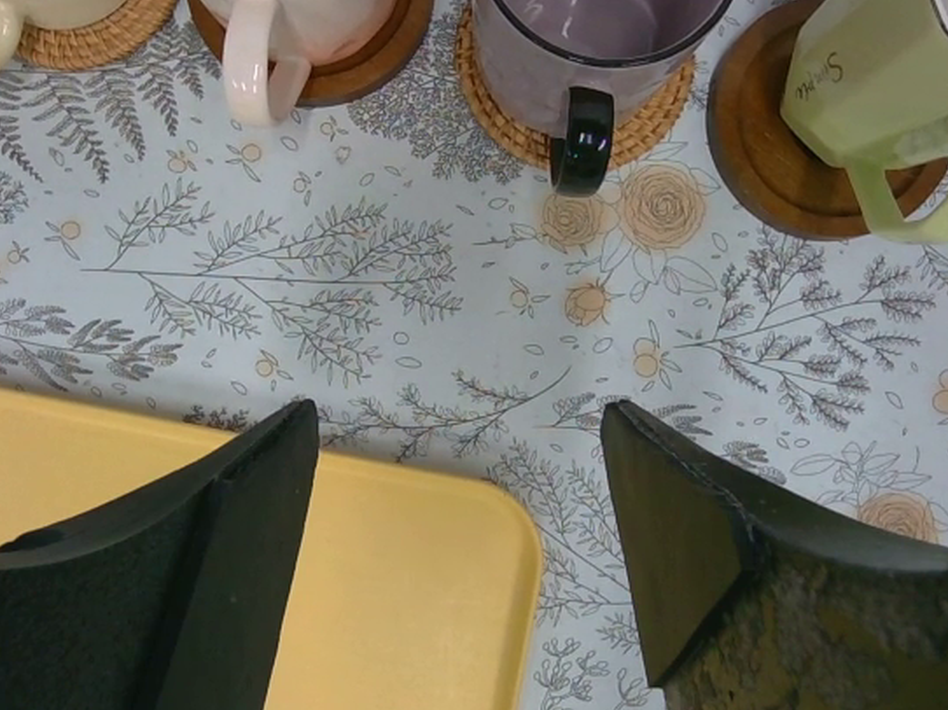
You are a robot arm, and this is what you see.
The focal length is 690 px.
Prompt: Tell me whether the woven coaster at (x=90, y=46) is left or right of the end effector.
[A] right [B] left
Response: B

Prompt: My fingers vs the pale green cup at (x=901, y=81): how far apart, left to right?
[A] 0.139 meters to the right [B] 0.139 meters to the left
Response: A

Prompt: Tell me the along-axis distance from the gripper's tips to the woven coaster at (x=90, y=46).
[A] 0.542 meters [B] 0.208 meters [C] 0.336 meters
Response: B

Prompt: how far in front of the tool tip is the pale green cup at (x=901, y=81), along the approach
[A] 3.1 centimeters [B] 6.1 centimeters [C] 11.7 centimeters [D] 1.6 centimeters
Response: C

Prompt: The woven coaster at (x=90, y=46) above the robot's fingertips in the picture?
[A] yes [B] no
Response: A

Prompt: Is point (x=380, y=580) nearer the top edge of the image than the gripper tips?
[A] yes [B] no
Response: B

